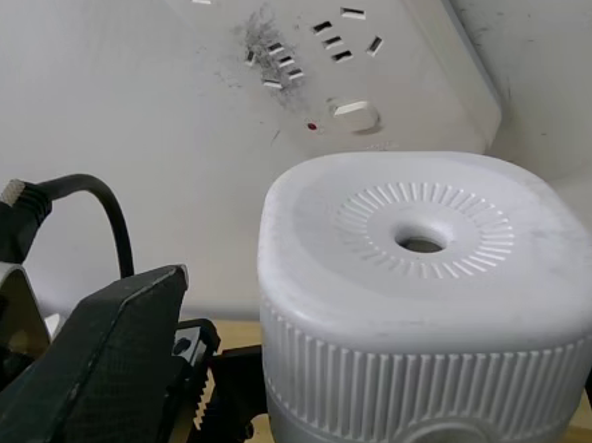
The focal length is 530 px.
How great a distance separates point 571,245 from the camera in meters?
0.079

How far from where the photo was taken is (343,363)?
0.069 meters

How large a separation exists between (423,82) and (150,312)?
4.84 inches

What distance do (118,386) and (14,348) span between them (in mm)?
50

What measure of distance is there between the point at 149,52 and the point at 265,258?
0.707 ft

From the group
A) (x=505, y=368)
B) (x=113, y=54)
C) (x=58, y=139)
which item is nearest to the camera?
(x=505, y=368)

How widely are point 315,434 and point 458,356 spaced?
2.6cm

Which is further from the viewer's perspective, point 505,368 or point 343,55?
point 343,55

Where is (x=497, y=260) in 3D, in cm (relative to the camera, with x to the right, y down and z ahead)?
(3.1, 0.6, 7.9)

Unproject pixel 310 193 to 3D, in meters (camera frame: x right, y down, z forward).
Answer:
(0.003, -0.005, 0.098)

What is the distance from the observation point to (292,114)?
8.28 inches

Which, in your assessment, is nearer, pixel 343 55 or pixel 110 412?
pixel 110 412

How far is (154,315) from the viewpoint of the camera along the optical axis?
0.088 m

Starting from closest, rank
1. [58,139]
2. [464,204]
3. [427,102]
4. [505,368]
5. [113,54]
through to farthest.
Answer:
[505,368] < [464,204] < [427,102] < [113,54] < [58,139]

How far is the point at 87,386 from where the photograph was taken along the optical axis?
0.210 ft

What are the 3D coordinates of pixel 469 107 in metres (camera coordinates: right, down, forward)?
(0.059, -0.039, 0.174)

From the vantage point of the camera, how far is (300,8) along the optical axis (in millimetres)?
166

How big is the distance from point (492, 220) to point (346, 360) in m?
0.039

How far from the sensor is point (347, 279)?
76 millimetres

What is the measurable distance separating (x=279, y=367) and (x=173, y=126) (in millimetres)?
253

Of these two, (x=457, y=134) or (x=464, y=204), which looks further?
(x=457, y=134)

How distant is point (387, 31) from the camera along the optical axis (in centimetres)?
16.0

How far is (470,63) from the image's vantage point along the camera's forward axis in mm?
171
